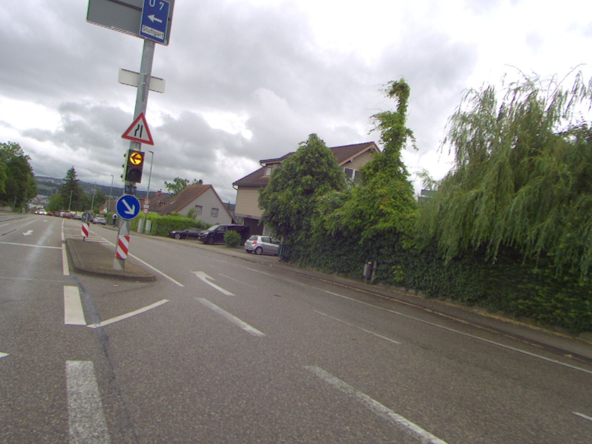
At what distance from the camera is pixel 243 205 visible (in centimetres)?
4540

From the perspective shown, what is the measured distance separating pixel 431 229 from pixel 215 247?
26.0 m

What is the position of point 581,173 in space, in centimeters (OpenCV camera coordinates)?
(772, -124, 1276)

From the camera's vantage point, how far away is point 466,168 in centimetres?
1452

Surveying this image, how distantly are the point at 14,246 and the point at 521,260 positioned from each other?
55.2 feet

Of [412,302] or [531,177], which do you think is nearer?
[531,177]

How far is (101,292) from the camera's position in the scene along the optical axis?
828cm

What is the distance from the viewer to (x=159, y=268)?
14.4 meters

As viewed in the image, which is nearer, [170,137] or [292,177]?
[170,137]

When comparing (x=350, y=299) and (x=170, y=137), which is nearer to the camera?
(x=170, y=137)

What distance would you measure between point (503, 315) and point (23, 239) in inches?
725

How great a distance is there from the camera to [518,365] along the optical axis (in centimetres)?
799

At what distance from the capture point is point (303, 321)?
875cm

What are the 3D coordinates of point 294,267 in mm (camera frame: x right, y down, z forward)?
(-115, 2552, 25591)

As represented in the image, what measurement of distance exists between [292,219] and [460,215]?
13.4 meters

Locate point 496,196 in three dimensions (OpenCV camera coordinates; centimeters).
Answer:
(595, -71, 1381)

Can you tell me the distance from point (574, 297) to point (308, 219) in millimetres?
14925

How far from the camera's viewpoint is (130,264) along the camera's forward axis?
12.9 meters

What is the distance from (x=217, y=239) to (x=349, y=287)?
23454 millimetres

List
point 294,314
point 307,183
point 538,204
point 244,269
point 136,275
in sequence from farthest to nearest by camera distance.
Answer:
point 307,183
point 244,269
point 538,204
point 136,275
point 294,314

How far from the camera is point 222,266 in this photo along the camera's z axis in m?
19.7

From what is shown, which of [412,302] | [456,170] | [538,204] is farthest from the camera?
[412,302]

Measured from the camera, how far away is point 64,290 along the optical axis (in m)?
7.94
